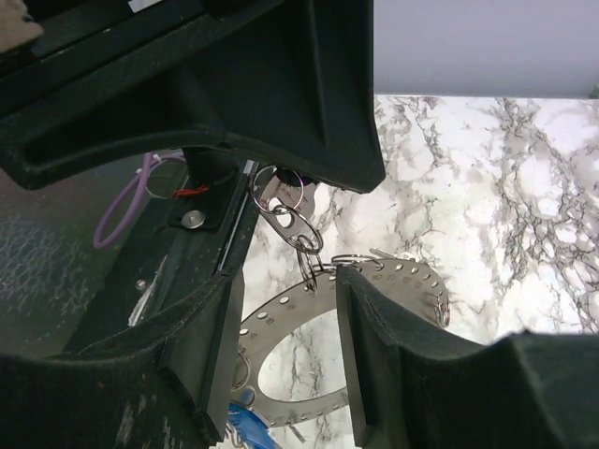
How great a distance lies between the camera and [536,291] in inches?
14.52

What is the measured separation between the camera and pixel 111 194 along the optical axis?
513 mm

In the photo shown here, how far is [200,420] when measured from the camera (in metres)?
0.091

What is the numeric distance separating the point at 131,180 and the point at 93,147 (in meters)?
0.510

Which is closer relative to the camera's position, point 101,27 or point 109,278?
point 101,27

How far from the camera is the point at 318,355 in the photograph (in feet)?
1.131

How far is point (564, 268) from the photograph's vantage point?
38.3cm

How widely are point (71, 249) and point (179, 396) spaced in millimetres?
458

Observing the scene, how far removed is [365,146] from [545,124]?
545 millimetres

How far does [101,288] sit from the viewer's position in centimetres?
41.0

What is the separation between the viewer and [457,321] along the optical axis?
35.5 centimetres

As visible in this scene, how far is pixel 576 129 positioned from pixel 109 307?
66.6 cm

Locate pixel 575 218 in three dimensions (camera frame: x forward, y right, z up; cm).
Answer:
(42.6, 32.0, 1.0)

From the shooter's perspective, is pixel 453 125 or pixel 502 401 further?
pixel 453 125

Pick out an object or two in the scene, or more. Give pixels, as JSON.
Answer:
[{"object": "keyring", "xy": [393, 281]}, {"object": "blue-headed key", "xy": [241, 421]}]

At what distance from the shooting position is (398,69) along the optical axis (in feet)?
2.128

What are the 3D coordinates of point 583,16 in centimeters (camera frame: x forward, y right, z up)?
(54.7, 42.3, 31.7)

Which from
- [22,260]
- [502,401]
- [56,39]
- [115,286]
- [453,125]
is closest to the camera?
[502,401]
